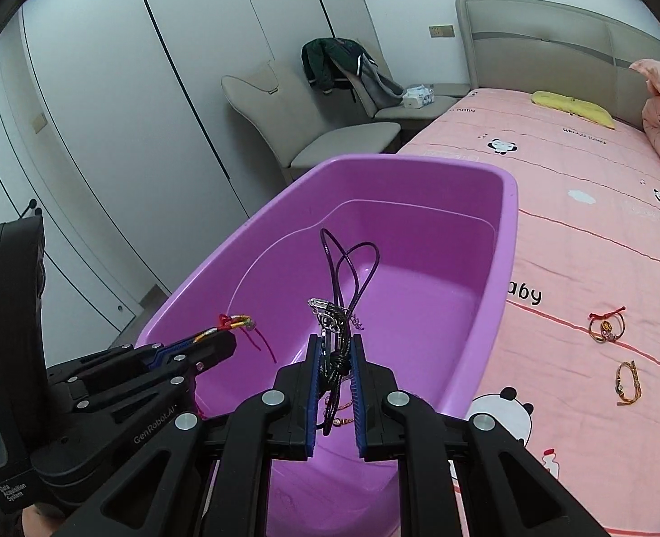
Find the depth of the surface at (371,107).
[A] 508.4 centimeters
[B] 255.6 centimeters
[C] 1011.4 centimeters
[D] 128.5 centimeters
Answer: D
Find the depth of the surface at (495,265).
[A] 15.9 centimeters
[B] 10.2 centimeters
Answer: A
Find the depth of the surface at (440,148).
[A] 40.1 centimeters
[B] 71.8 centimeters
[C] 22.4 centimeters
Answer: B
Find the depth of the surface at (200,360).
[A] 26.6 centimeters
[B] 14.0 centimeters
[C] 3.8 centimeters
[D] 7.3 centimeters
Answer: B
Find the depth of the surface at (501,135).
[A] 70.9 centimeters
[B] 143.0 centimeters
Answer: A
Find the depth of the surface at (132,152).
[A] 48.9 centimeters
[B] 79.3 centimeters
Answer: B
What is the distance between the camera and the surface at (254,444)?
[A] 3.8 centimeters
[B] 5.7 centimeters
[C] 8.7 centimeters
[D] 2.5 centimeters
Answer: B
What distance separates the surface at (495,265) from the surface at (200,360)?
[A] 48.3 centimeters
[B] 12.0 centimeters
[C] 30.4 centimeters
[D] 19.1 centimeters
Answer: D
